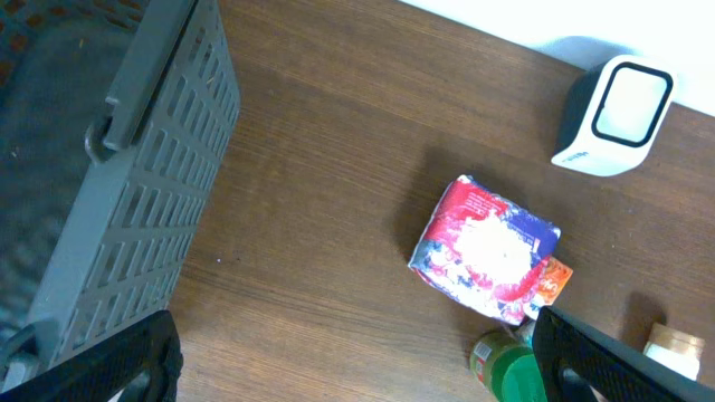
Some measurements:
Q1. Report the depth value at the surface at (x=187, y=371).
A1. 16.1 inches.

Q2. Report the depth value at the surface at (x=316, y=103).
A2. 17.8 inches.

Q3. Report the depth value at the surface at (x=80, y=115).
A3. 15.4 inches.

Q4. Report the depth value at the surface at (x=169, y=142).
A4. 9.2 inches.

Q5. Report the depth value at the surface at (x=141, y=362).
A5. 3.2 inches.

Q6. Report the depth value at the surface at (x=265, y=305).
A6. 16.7 inches.

